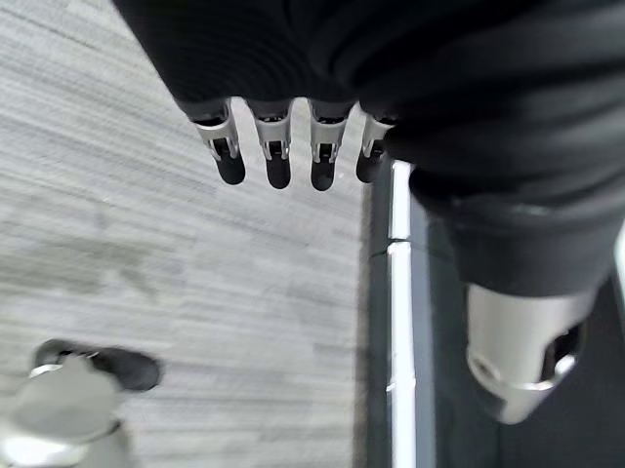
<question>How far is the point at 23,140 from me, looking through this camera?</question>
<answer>517 mm.</answer>
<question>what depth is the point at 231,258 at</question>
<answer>653 mm.</answer>
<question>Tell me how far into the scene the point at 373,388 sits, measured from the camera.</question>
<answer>656 mm.</answer>
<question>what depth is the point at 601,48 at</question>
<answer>39 mm.</answer>
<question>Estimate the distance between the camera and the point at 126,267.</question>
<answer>556 mm.</answer>
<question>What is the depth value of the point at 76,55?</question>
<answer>586 mm.</answer>
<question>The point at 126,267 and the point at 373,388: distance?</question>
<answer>543 mm.</answer>
